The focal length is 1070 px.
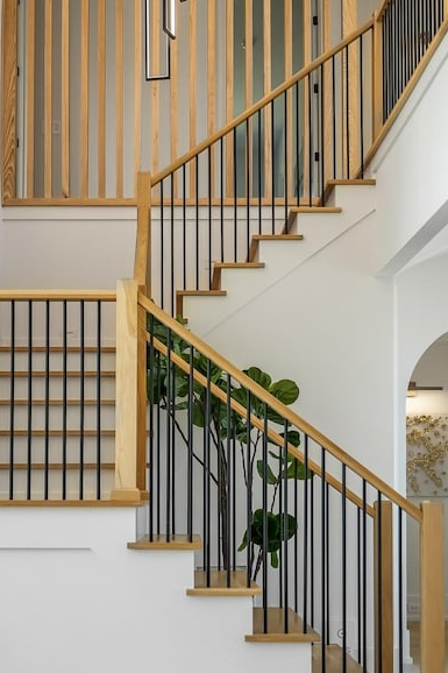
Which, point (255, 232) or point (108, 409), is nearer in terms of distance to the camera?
point (108, 409)

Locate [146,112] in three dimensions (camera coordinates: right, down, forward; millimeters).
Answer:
(-641, -1840, 8755)

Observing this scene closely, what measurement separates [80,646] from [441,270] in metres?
4.13

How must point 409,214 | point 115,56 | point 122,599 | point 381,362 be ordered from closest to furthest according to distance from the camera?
point 122,599 → point 409,214 → point 381,362 → point 115,56

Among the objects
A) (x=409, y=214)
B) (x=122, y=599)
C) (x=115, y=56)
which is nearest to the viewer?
(x=122, y=599)

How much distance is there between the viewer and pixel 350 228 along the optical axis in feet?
23.2

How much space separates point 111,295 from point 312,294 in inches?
103

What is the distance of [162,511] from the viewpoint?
6.03m

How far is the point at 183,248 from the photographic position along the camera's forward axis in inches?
290

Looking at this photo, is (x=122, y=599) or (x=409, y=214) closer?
(x=122, y=599)

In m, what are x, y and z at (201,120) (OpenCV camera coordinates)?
(-0.18, -1.72, 8.51)

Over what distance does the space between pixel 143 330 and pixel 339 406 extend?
271cm

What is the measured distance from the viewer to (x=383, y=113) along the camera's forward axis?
6.93 metres

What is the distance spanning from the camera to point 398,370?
7200 mm

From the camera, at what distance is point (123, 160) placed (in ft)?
28.8

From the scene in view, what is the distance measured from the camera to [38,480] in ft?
17.9

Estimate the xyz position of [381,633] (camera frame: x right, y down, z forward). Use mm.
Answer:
(712, 1350, 4870)

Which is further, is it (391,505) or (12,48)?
(12,48)

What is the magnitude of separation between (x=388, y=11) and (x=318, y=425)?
2668mm

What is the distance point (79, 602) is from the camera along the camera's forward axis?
4537 millimetres

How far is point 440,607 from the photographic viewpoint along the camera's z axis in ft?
15.5

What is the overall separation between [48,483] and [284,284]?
2.65 meters

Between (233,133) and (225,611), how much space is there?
3.75m
